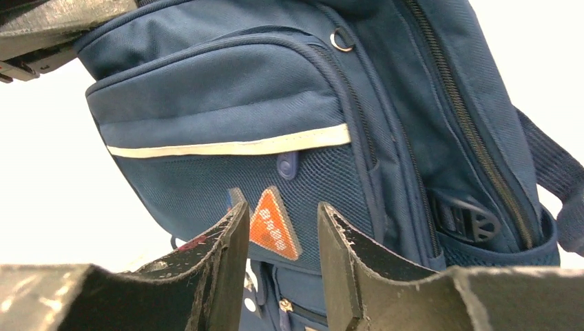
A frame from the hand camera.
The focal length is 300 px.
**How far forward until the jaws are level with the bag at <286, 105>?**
I'd say 3.7 centimeters.

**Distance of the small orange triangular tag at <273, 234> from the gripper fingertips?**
My estimate: 5.9 centimeters.

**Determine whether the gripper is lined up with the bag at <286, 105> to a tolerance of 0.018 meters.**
Nope

